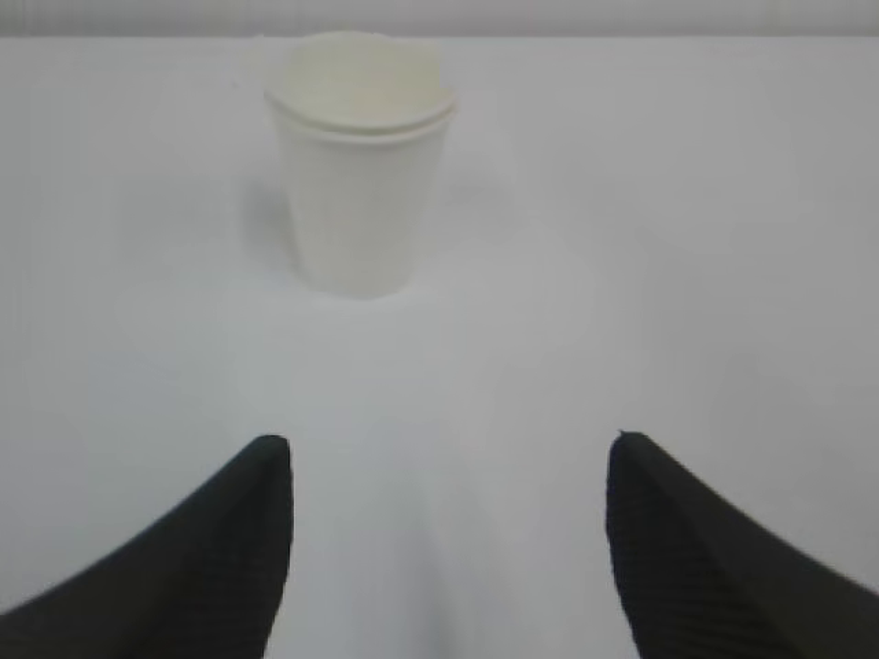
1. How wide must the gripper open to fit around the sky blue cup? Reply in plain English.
No sky blue cup in view, so I can't say.
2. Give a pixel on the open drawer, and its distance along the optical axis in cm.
I can't tell, because I don't see any open drawer.
